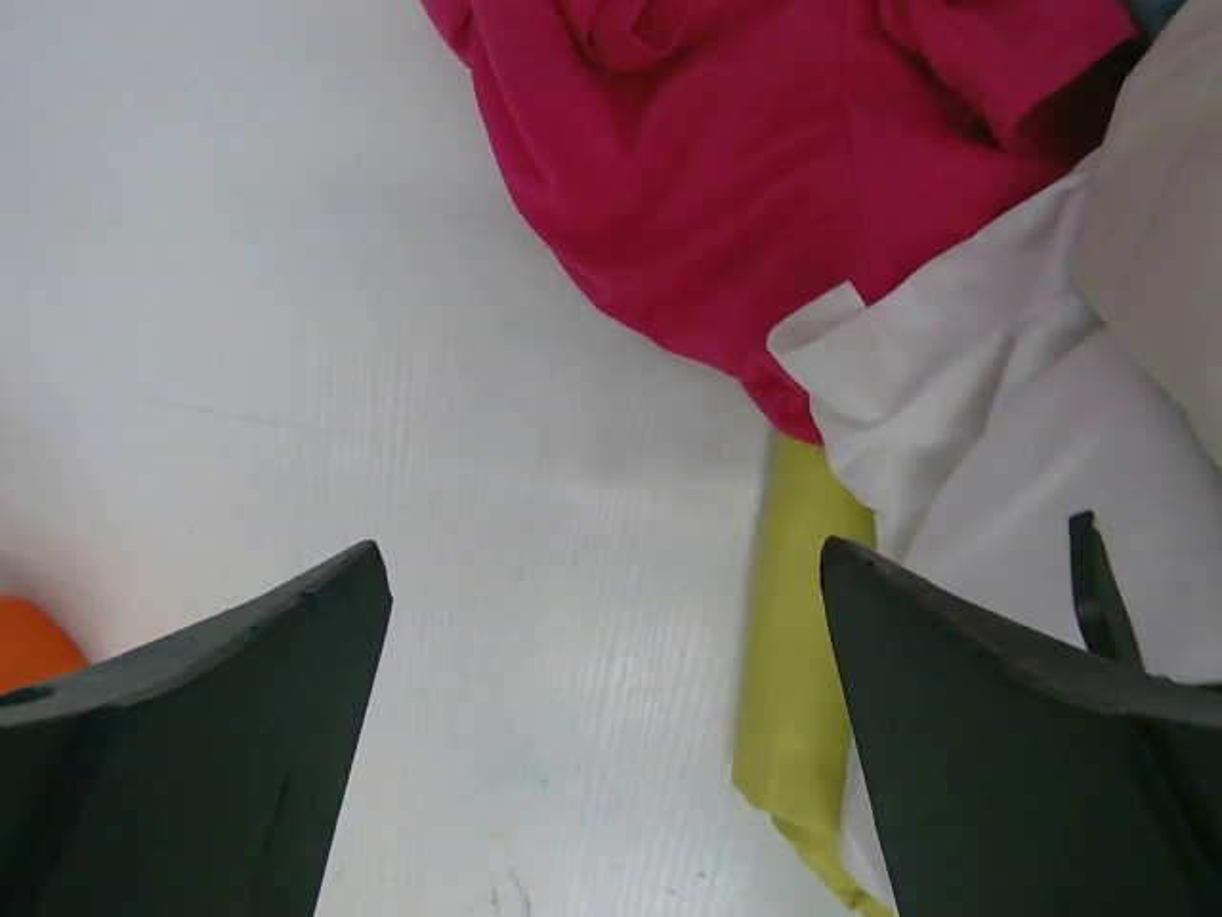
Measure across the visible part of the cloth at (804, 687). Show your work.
Actual size ≈ 17.9 cm
Endpoints: (791, 437), (815, 872)
Apparent size = √((815 - 791)² + (872 - 437)²) = 436 px
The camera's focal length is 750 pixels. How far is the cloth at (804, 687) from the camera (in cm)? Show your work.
Depth = focal length × actual size / apparent size = 750 × 17.9 / 436 = 30.8 cm
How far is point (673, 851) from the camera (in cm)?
33.8
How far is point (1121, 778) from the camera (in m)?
0.062
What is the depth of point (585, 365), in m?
0.303
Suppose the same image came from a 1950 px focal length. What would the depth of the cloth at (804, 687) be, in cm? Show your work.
Depth = focal length × actual size / apparent size = 1950 × 17.9 / 436 = 80.1 cm
